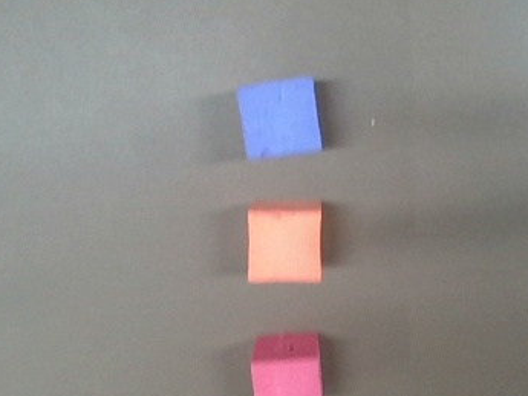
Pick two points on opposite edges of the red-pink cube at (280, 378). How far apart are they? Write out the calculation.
Physical span ≈ 6.2 cm
Edge pixels: (251, 381), (321, 376)
Apparent span = √((321 − 251)² + (381 − 376)²) = 70 px
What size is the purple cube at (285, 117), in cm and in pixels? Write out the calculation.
Physical span ≈ 6.1 cm
Edge pixels: (243, 124), (318, 113)
Apparent span = √((318 − 243)² + (124 − 113)²) = 76 px
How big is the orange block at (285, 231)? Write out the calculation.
Physical span ≈ 6.6 cm
Edge pixels: (285, 204), (285, 282)
Apparent span = 282 − 204 = 78 px
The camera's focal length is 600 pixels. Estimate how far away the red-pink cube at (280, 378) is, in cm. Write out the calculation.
Depth = focal length × physical span ÷ apparent span = 600 × 6.2 ÷ 70 = 53.1 cm
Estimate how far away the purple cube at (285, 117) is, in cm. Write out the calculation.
Depth = focal length × physical span ÷ apparent span = 600 × 6.1 ÷ 76 = 48.2 cm
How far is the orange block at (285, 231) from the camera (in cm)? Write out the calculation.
Depth = focal length × physical span ÷ apparent span = 600 × 6.6 ÷ 78 = 50.8 cm
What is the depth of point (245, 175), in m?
0.545
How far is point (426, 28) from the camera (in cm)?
51.6
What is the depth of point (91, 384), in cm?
59.1
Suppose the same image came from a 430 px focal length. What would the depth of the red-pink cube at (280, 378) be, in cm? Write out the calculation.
Depth = focal length × physical span ÷ apparent span = 430 × 6.2 ÷ 70 = 38.1 cm
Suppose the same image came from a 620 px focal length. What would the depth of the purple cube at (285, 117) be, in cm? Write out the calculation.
Depth = focal length × physical span ÷ apparent span = 620 × 6.1 ÷ 76 = 49.8 cm
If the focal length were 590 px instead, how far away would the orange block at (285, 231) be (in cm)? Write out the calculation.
Depth = focal length × physical span ÷ apparent span = 590 × 6.6 ÷ 78 = 49.9 cm
